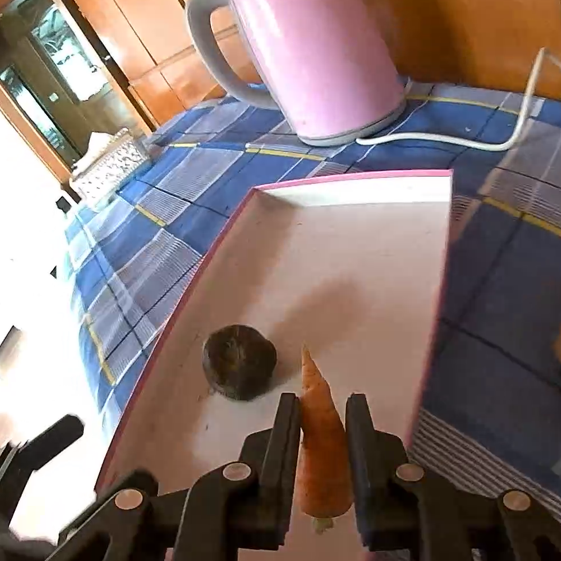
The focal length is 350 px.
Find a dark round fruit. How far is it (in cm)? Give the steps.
Location: (238, 358)
Endpoints: (226, 396), (249, 326)
Span in pixels = sqrt((249 - 226)^2 + (396 - 326)^2) = 74 px
True span: about 4.5 cm
Depth = focal length * true span / span in pixels = 350 * 4.5 / 74 = 21.3 cm
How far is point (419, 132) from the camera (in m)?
0.321
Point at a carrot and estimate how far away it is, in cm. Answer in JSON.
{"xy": [324, 482], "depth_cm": 10.6}
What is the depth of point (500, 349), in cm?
18.1
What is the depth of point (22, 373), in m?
1.577
